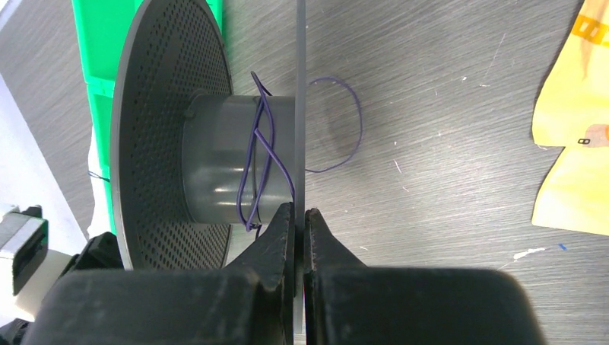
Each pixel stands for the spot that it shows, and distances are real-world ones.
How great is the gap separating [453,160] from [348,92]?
126mm

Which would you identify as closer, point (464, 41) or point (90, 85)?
point (464, 41)

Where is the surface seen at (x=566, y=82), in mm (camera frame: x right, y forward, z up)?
(203, 250, 69)

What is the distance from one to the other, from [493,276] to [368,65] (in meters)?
0.320

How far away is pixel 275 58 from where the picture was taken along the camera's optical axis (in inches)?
14.75

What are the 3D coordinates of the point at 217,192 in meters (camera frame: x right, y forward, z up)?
(-0.044, 0.167, -0.010)

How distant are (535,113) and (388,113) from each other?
0.126 metres

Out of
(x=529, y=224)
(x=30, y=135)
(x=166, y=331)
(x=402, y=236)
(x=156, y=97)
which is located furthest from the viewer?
(x=30, y=135)

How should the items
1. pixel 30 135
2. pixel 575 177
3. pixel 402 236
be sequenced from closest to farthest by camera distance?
pixel 575 177 < pixel 402 236 < pixel 30 135

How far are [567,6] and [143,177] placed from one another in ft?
1.034

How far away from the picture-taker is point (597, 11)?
0.740 ft

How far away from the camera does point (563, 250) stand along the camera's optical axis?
0.980 feet

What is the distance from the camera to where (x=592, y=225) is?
277 millimetres

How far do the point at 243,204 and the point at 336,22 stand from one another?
0.240m

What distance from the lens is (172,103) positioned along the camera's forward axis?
15.2 cm

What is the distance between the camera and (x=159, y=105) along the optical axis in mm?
141

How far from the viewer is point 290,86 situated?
0.377 m

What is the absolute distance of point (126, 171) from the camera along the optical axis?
0.119 m

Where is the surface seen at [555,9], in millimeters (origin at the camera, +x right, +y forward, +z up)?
(194, 250, 126)

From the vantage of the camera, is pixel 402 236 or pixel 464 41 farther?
pixel 402 236

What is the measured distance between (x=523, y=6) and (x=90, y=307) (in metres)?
0.332

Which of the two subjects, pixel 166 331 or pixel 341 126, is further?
pixel 341 126

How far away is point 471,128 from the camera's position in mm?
304
